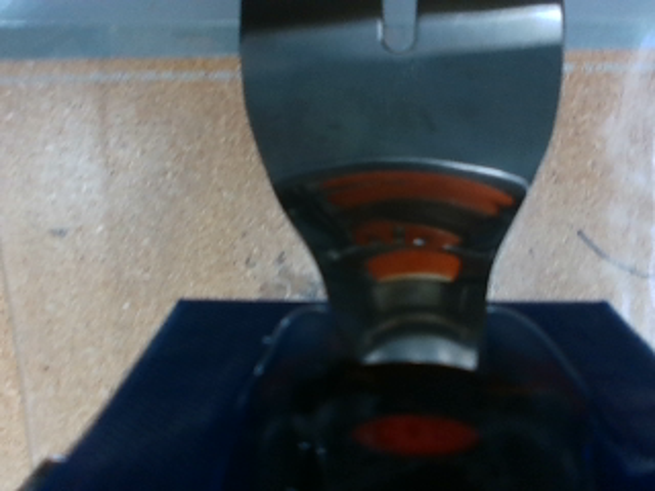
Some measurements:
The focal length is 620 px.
The camera depth at the surface at x=11, y=402 is 0.267 m.
The distance between the camera and the surface at x=525, y=228 comes out to 0.268 m.
In this image, the depth of the surface at x=89, y=238 is roughly 0.255 m.
Along the camera's viewing axis, the surface at x=119, y=111 is 0.246 m out.
Relative to the camera, the surface at x=37, y=129 sits at a depth of 0.245 m.
The depth of the surface at x=222, y=66 is 0.245 m.
In camera coordinates, the surface at x=17, y=269 has a depth of 0.256 m.
